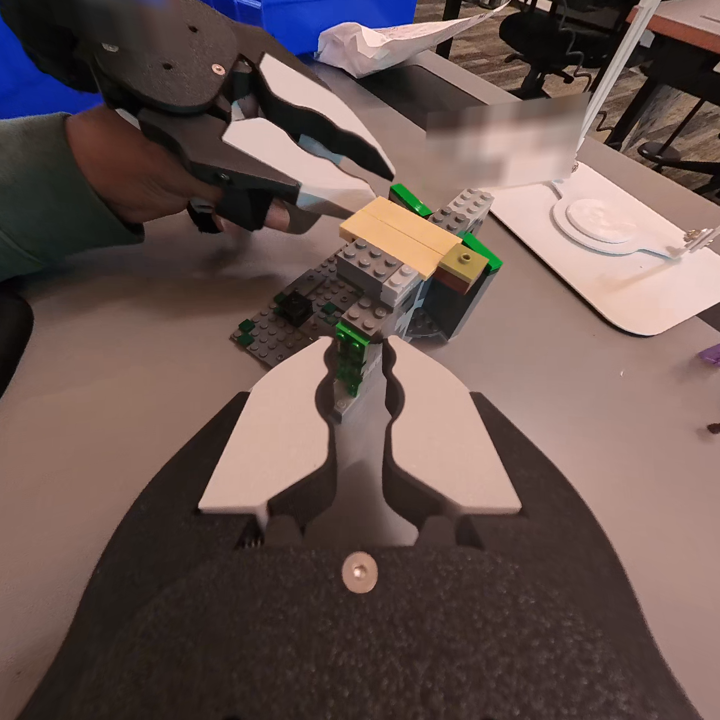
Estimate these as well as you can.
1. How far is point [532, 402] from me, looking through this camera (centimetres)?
19.7 centimeters.
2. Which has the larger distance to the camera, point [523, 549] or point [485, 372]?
Point [485, 372].
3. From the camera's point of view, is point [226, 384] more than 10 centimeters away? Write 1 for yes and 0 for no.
1
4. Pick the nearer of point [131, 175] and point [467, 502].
Point [467, 502].
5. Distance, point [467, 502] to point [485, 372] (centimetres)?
15.7 centimeters.
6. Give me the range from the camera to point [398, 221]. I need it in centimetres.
14.3 centimeters.
